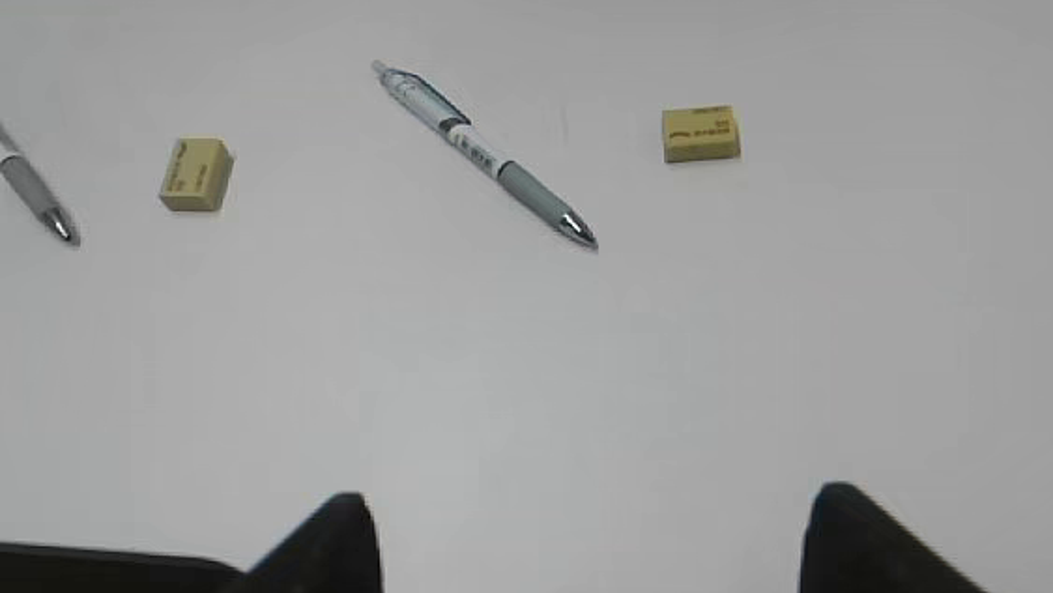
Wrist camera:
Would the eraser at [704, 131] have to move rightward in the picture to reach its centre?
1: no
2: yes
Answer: 1
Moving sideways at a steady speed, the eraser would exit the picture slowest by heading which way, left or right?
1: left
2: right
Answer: 1
